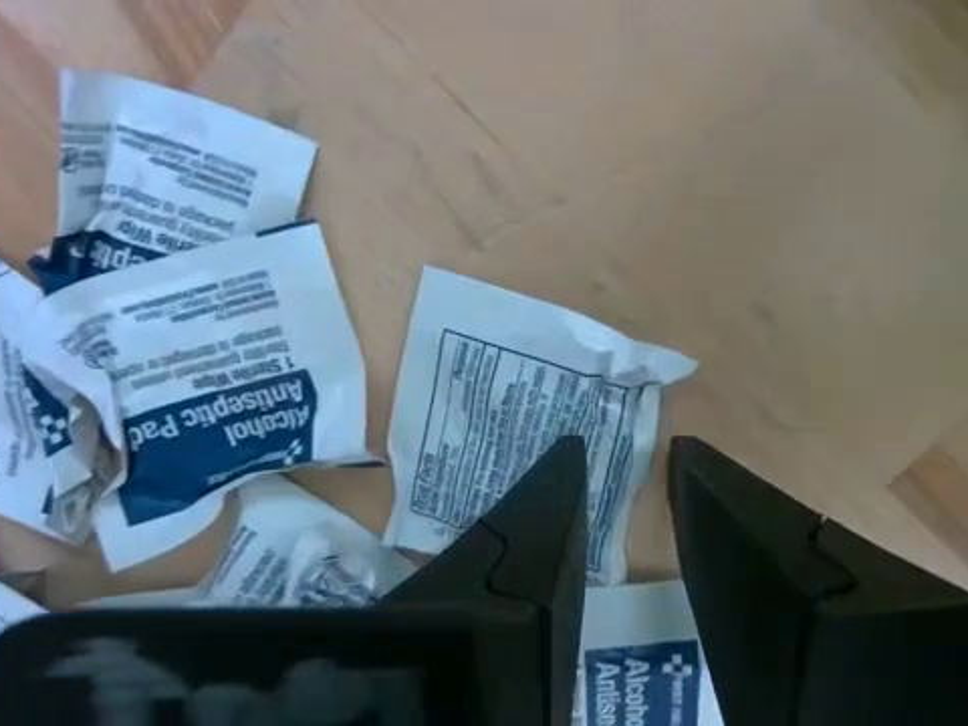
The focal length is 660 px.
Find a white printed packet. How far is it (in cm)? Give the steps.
Position in the image: (515, 422)
Endpoints: (393, 400), (648, 476)
Size in pixels = sqrt((648 - 393)**2 + (476 - 400)**2) = 266 px
Real size ~ 4.6 cm
Distance from the camera = focal length * real size / size in pixels = 660 * 4.6 / 266 = 11.4 cm
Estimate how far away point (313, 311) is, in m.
0.112
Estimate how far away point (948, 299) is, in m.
0.104
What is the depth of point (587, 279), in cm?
11.1
